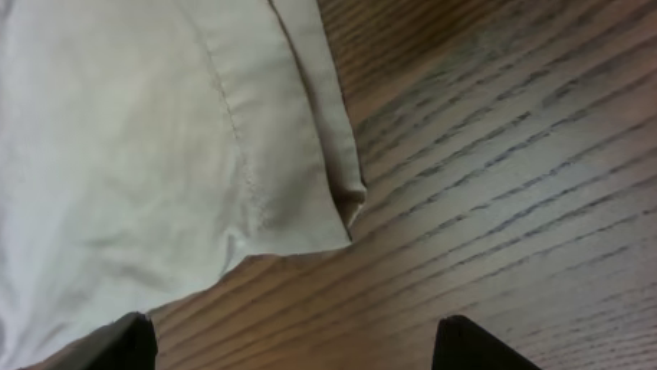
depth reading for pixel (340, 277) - 18 cm
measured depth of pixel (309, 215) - 17 cm
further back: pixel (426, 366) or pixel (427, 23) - Pixel (426, 366)
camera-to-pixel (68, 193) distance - 19 cm
